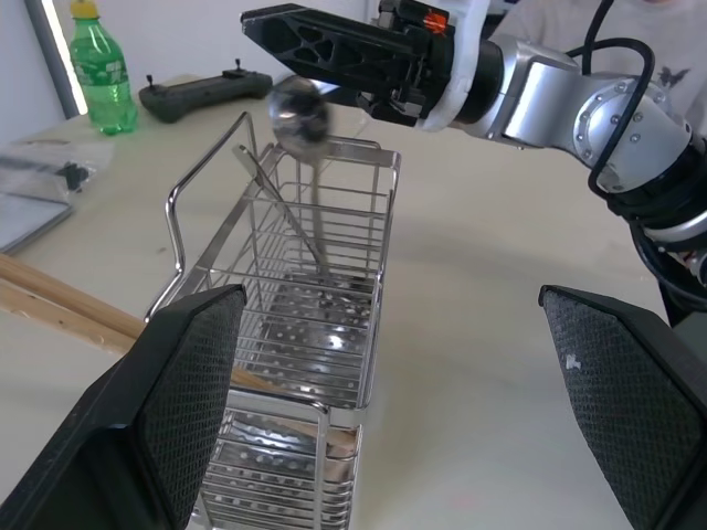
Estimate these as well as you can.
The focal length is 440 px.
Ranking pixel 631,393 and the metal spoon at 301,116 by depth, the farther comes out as the metal spoon at 301,116.
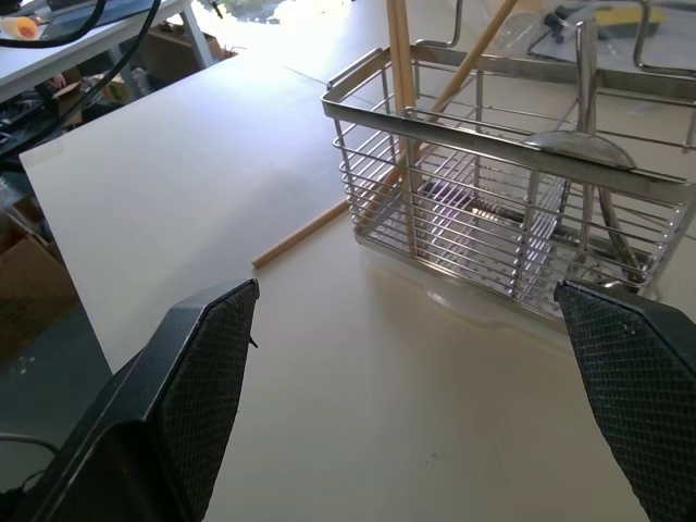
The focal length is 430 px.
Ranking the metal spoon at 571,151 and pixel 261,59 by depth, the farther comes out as pixel 261,59.
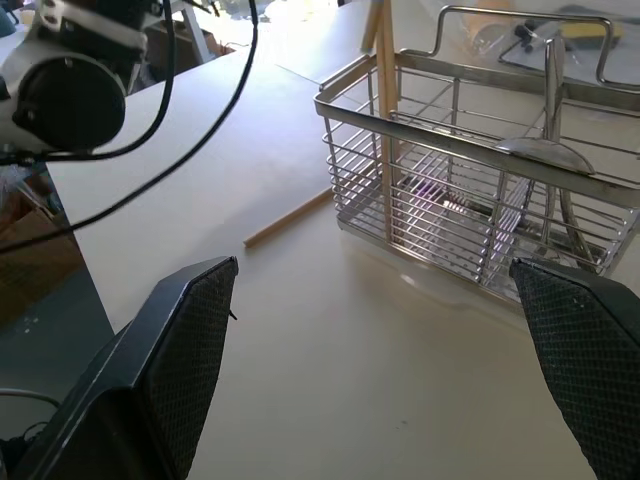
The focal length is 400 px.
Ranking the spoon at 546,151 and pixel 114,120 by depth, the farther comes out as pixel 114,120.
